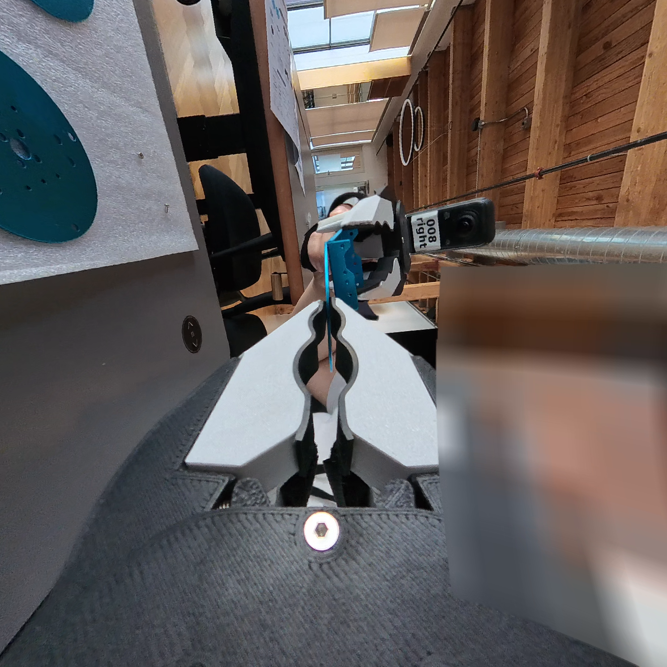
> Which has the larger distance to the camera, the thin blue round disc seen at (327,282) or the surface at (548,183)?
surface at (548,183)
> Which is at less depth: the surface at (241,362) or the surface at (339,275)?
surface at (241,362)
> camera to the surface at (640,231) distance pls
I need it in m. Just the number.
1.911
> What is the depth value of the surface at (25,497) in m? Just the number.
0.121
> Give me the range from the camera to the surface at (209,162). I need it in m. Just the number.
2.115
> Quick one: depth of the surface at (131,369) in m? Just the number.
0.189
